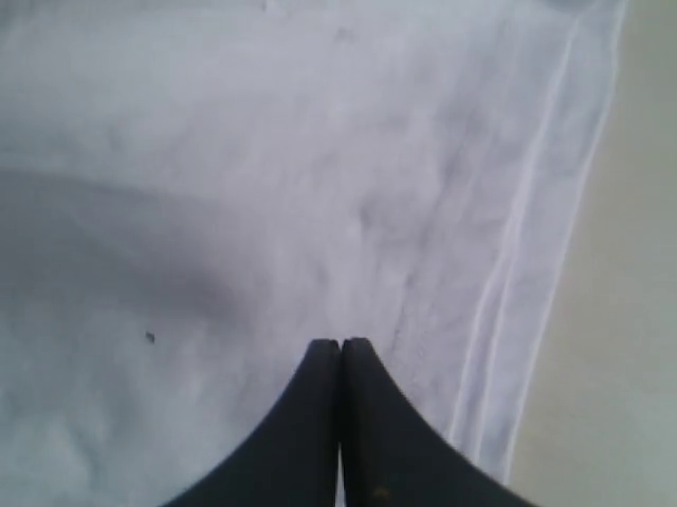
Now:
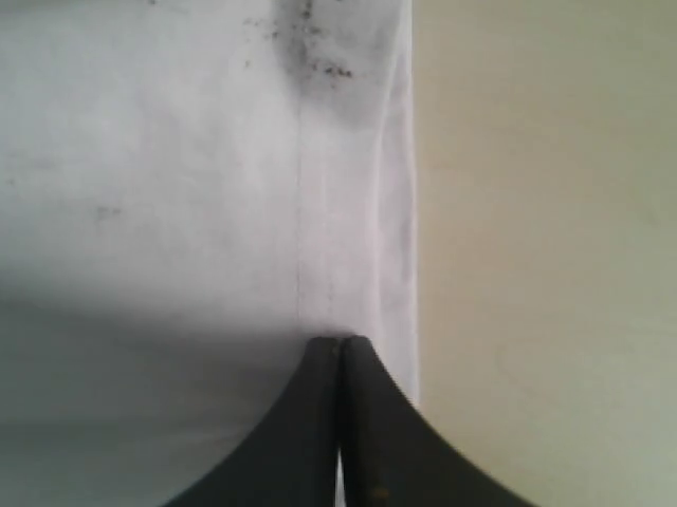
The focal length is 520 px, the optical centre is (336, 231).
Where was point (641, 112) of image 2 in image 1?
out of view
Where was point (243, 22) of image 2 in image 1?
out of view
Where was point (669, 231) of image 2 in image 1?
out of view
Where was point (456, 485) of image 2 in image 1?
on the gripper
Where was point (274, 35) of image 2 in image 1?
out of view
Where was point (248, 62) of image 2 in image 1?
out of view
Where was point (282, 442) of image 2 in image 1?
on the gripper
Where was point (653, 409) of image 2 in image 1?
out of view
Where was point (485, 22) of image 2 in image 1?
out of view
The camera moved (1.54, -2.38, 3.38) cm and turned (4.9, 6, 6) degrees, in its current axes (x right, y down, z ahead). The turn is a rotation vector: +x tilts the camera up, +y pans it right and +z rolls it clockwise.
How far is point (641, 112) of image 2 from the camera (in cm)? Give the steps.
Match in image 1: out of view, so can't triangulate
Depth ≈ 11.2 cm
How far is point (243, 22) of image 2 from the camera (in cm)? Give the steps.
Match in image 1: out of view, so can't triangulate
Depth ≈ 10.5 cm
